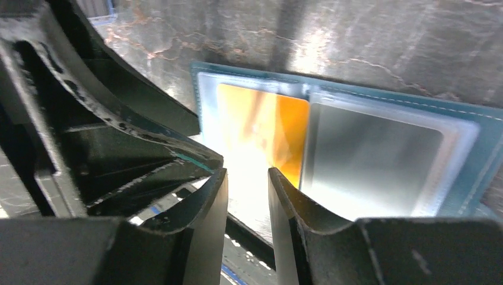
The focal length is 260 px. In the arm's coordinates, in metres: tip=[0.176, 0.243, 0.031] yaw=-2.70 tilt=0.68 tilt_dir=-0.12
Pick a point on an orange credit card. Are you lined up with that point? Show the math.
Orange credit card: pixel (264, 118)
Going straight down, the gripper lands at: (270, 152)
Offset right in the picture ≈ -0.004 m
Offset up in the picture ≈ 0.025 m
Picture right, in the arm's axes = (cos(yaw), sin(yaw)) = (cos(-2.70), sin(-2.70)) = (-0.904, -0.427)
Picture up, in the arm's axes = (-sin(yaw), cos(yaw)) = (0.427, -0.904)
Move = offset right × picture right + offset up × picture up = -0.004 × (-0.904, -0.427) + 0.025 × (0.427, -0.904) = (0.014, -0.021) m
Target = tip + move = (0.176, 0.243) + (0.014, -0.021) = (0.190, 0.222) m
Distance to move = √(0.014² + (-0.021)²) = 0.025 m
Lined up (within 0.02 m)? 0.025 ≥ 0.02, so no
